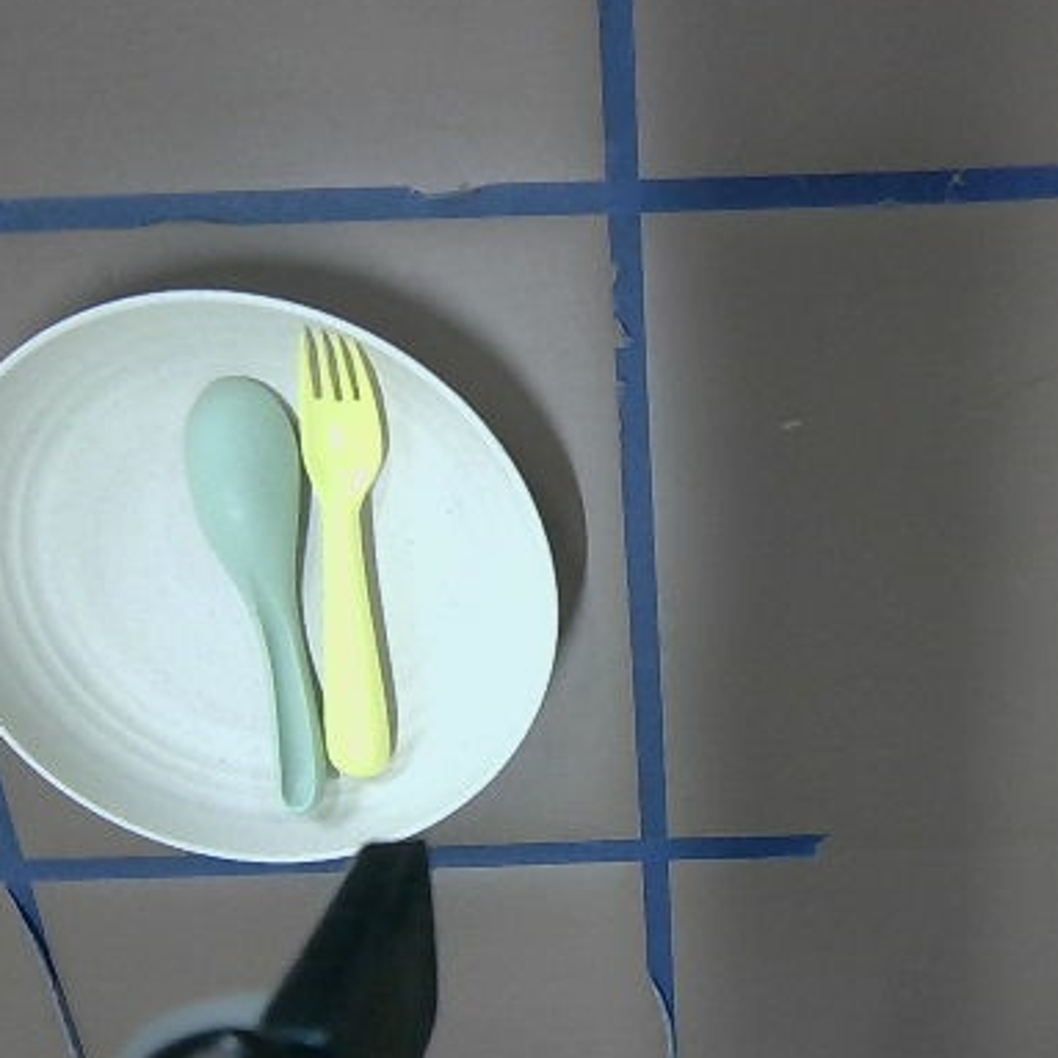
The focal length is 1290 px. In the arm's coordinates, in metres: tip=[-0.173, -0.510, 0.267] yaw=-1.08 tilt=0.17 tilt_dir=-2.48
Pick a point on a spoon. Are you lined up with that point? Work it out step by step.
Spoon: pixel (244, 468)
Going straight down, the gripper lands at: (751, 368)
Gap right in the picture ≈ -0.164 m
Gap up in the picture ≈ -0.028 m
Picture right, in the arm's axes = (cos(yaw), sin(yaw)) = (cos(-1.08), sin(-1.08)) = (0.471, -0.882)
Picture up, in the arm's axes = (-sin(yaw), cos(yaw)) = (0.882, 0.471)
Move = gap right × picture right + gap up × picture up = -0.164 × (0.471, -0.882) + (-0.028) × (0.882, 0.471) = (-0.102, 0.131) m
Target = tip + move = (-0.173, -0.510) + (-0.102, 0.131) = (-0.275, -0.379) m
Length of the move = √((-0.102)² + 0.131²) = 0.166 m
Lined up (within 0.02 m)? 0.166 ≥ 0.02, so no
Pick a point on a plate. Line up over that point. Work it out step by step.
Plate: pixel (98, 628)
Going straight down, the gripper lands at: (751, 368)
Gap right in the picture ≈ -0.224 m
Gap up in the picture ≈ -0.087 m
Picture right, in the arm's axes = (cos(yaw), sin(yaw)) = (cos(-1.08), sin(-1.08)) = (0.471, -0.882)
Picture up, in the arm's axes = (-sin(yaw), cos(yaw)) = (0.882, 0.471)
Move = gap right × picture right + gap up × picture up = -0.224 × (0.471, -0.882) + (-0.087) × (0.882, 0.471) = (-0.182, 0.157) m
Target = tip + move = (-0.173, -0.510) + (-0.182, 0.157) = (-0.355, -0.353) m
Length of the move = √((-0.182)² + 0.157²) = 0.240 m
Already lined up (within 0.02 m)? 0.240 ≥ 0.02, so no
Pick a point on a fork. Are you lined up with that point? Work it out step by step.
Fork: pixel (335, 379)
Going straight down, the gripper lands at: (751, 368)
Gap right in the picture ≈ -0.128 m
Gap up in the picture ≈ 0.002 m
Picture right, in the arm's axes = (cos(yaw), sin(yaw)) = (cos(-1.08), sin(-1.08)) = (0.471, -0.882)
Picture up, in the arm's axes = (-sin(yaw), cos(yaw)) = (0.882, 0.471)
Move = gap right × picture right + gap up × picture up = -0.128 × (0.471, -0.882) + 0.002 × (0.882, 0.471) = (-0.059, 0.114) m
Target = tip + move = (-0.173, -0.510) + (-0.059, 0.114) = (-0.232, -0.396) m
Length of the move = √((-0.059)² + 0.114²) = 0.128 m
Lined up (within 0.02 m)? 0.128 ≥ 0.02, so no
